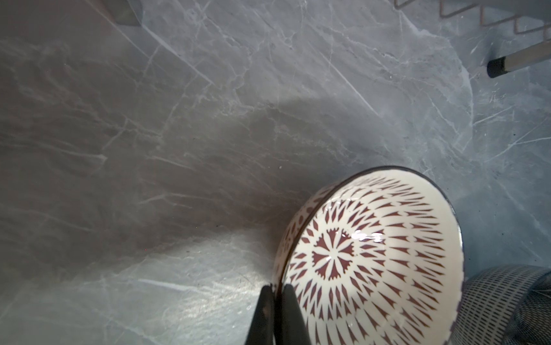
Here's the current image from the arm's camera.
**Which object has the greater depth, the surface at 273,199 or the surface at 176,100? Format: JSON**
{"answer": "surface at 273,199"}

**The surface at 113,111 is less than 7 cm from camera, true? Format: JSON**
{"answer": false}

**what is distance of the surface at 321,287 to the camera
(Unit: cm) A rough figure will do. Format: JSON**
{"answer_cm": 14}

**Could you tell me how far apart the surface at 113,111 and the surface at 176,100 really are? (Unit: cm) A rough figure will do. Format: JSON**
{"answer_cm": 3}

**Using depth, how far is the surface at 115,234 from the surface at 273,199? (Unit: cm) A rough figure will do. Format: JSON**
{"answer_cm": 9}

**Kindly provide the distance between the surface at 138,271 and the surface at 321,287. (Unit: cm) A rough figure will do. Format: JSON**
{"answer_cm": 11}

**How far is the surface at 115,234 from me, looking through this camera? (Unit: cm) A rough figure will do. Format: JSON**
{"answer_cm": 12}

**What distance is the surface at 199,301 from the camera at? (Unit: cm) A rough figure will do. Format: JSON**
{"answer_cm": 14}

